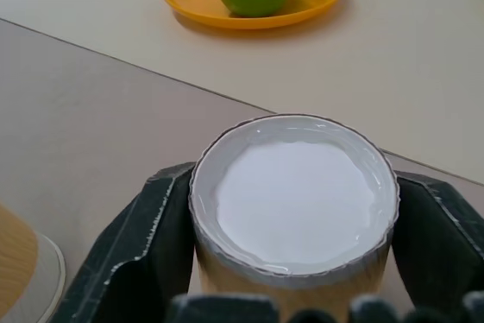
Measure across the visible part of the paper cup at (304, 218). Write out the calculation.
Real span ≈ 4.7 cm
Endpoints: (193, 218), (396, 218)
Span in pixels = 396 - 193 = 203 px
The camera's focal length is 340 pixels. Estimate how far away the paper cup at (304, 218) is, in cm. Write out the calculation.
Depth = focal length * real span / span in pixels = 340 * 4.7 / 203 = 7.9 cm
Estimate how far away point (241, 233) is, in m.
0.078
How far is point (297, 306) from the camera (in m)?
0.073
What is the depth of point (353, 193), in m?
0.085
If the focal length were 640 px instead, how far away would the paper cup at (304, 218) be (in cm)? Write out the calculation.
Depth = focal length * real span / span in pixels = 640 * 4.7 / 203 = 14.8 cm
